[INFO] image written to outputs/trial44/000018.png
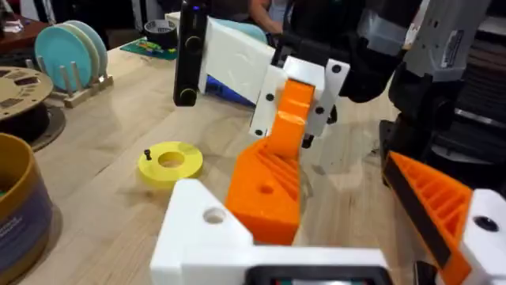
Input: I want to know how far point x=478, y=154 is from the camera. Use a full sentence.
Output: Point x=478, y=154 sits 49.4 centimeters from the camera.
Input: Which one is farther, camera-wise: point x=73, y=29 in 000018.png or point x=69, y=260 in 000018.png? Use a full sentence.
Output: Of point x=73, y=29 in 000018.png and point x=69, y=260 in 000018.png, the one sitting further away is point x=73, y=29 in 000018.png.
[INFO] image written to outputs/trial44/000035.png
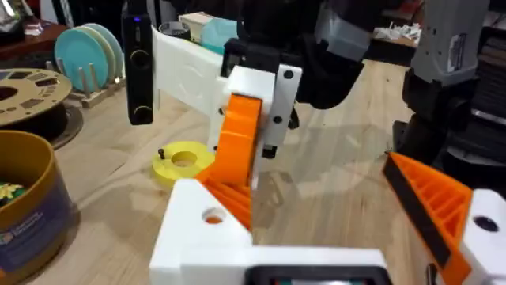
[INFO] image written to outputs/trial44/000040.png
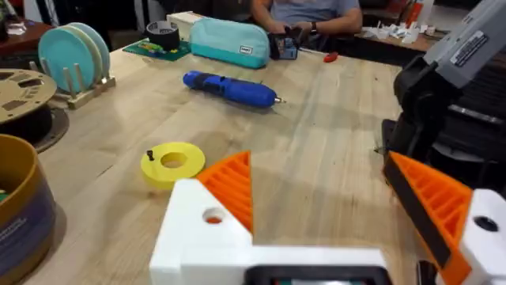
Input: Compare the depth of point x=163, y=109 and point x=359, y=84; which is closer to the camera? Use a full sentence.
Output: Between point x=359, y=84 and point x=163, y=109, the nearer to the camera turns out to be point x=163, y=109.
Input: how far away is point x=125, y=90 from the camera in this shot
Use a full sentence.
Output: By my estimate, point x=125, y=90 is 60.9 centimeters from the camera.
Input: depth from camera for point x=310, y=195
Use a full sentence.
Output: Point x=310, y=195 lies at roughly 40.2 centimeters from the camera.
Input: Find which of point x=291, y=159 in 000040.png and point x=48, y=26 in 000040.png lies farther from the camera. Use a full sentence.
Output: Comparing point x=48, y=26 in 000040.png and point x=291, y=159 in 000040.png, the more distant object is point x=48, y=26 in 000040.png.
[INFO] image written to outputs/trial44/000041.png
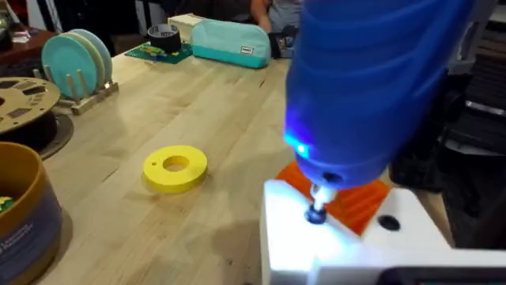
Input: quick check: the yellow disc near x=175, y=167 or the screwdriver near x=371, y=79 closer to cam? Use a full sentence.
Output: Between the screwdriver near x=371, y=79 and the yellow disc near x=175, y=167, the nearer to the camera turns out to be the screwdriver.
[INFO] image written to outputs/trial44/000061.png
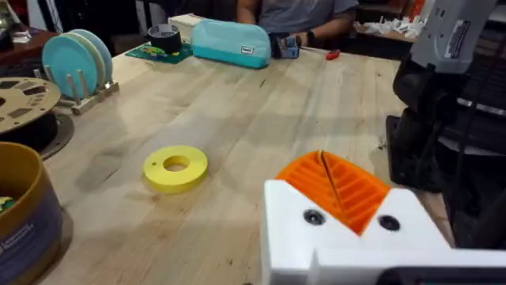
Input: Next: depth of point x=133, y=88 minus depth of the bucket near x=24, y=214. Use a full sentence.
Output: The range offset of point x=133, y=88 beyond the bucket near x=24, y=214 is 39.8 centimeters.
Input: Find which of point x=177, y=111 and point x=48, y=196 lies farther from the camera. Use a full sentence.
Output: Between point x=177, y=111 and point x=48, y=196, the greater distance from the camera belongs to point x=177, y=111.
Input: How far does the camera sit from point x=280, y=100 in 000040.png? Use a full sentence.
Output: From the lens, point x=280, y=100 in 000040.png is about 60.6 centimeters away.
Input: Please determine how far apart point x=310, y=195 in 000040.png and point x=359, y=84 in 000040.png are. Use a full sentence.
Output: The distance from point x=310, y=195 in 000040.png to point x=359, y=84 in 000040.png is 45.2 centimeters.
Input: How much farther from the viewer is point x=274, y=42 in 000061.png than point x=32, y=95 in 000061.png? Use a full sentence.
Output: Behind point x=32, y=95 in 000061.png, at a greater camera distance, sits point x=274, y=42 in 000061.png, by 38.1 centimeters.
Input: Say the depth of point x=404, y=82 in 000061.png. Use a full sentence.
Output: By my estimate, point x=404, y=82 in 000061.png is 40.9 centimeters from the camera.
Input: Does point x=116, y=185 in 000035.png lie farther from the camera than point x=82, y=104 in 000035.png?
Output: no
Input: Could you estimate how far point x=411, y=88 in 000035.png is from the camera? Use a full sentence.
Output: Point x=411, y=88 in 000035.png is at a depth of 41.5 centimeters.
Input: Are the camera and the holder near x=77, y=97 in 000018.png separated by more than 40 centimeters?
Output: yes
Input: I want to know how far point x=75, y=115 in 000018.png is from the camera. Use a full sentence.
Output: Point x=75, y=115 in 000018.png sits 50.9 centimeters from the camera.
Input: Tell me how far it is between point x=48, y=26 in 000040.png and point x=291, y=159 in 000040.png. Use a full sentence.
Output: In the real scene, point x=48, y=26 in 000040.png and point x=291, y=159 in 000040.png are separated by 132.5 centimeters, point to point.
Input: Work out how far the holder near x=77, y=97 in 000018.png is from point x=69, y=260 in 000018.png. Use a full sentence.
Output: Measured in 3D, the distance from the holder near x=77, y=97 in 000018.png to point x=69, y=260 in 000018.png is 34.5 centimeters.
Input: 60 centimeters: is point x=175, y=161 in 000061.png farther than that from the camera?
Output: no
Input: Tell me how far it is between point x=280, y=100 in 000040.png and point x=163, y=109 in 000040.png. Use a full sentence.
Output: From point x=280, y=100 in 000040.png to point x=163, y=109 in 000040.png it is 23.8 centimeters.
